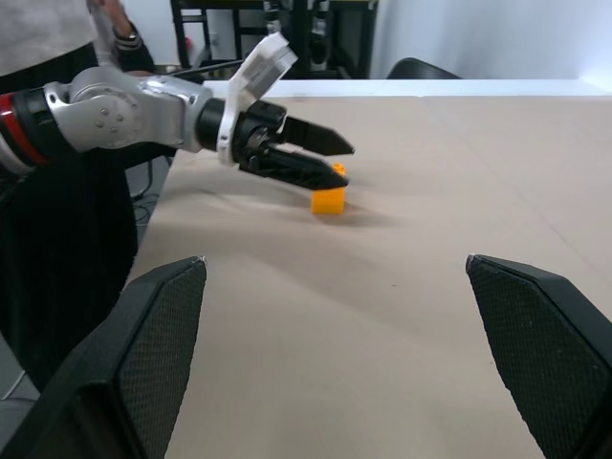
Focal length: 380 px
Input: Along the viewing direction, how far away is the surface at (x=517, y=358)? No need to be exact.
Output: 8 cm
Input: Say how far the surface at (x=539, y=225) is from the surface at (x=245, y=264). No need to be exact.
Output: 28 cm
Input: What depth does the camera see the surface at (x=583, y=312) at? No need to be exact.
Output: 7 cm
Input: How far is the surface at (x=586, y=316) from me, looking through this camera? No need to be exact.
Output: 7 cm
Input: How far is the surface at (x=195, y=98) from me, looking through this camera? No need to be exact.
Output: 32 cm
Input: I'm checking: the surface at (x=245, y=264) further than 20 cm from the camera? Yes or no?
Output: Yes
